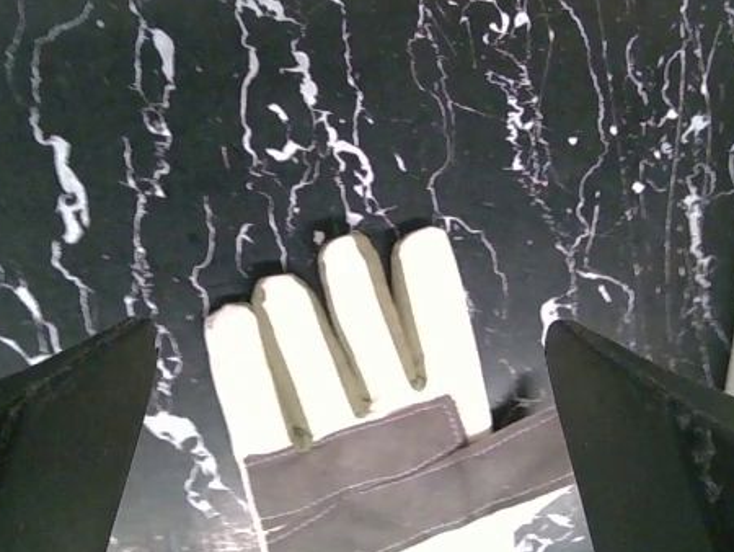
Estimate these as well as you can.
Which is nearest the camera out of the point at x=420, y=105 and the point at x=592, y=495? point at x=592, y=495
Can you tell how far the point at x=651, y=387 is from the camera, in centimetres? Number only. 10.1
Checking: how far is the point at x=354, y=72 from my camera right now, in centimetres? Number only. 33.6
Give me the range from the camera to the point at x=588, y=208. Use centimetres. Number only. 36.7
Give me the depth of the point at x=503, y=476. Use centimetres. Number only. 35.8
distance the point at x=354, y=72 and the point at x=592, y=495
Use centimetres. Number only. 26.4
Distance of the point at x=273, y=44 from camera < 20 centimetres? nope
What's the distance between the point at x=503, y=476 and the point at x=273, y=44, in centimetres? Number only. 26.3
